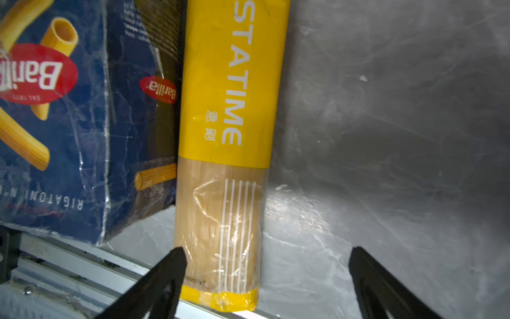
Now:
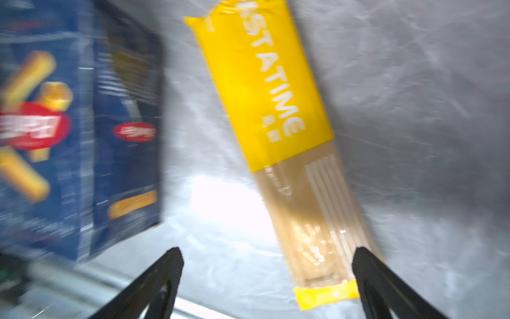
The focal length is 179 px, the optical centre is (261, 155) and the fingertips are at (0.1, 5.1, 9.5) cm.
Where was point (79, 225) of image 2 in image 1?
[91, 198]
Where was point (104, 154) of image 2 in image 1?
[121, 112]
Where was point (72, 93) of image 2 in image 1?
[78, 33]
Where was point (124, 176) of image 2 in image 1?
[145, 142]
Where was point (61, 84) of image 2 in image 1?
[63, 20]
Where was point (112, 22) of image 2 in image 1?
out of view
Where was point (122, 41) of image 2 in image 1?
out of view
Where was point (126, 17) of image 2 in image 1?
out of view
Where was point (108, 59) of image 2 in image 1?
out of view
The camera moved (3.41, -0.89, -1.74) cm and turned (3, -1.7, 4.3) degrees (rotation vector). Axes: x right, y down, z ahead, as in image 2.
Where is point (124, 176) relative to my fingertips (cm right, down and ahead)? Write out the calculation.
Same point in image 1: (145, 142)
Lens distortion: small
Without the rotation = (145, 142) rotated by (-3, 1.7, -4.3) degrees = (152, 160)
Shift in x = 152 − 124 = 28 px
Pixels from centre = 152 − 261 = -109 px
Depth = (focal length × move right − pixels from centre × move ahead) ÷ shift = (179 × 3.41 − (-109) × (-1.74)) ÷ 28 = (610.39 − 189.66) ÷ 28 = 420.73 ÷ 28 = 15.0 cm
Right of the camera = (x − centre x) × depth ÷ focal length = (124 − 261) × 15.0 ÷ 179 = -11.5 cm
Down from the camera = (y − centre y) × depth ÷ focal length = (176 − 155) × 15.0 ÷ 179 = 1.8 cm
From the fingertips = (right, down, depth) − fingertips = (-11.5, 1.8, 15.0) − (0.1, 5.1, 9.5) = (-11.6, -3.3, 5.5) cm
Between the fingers? no
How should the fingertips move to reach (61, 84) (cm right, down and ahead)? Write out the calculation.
Same point in image 1: (63, 20)
Lens distortion: small, but non-square pixels can throw off triangulation
Depth ≈ 13.5 cm
Right of the camera ≈ -15.2 cm
Down from the camera ≈ -5.0 cm
From the fingertips = (right, down, depth) − fingertips = (-15.2, -5.0, 13.5) − (0.1, 5.1, 9.5) = (-15.3, -10.1, 4.0) cm
Between the fingers? no
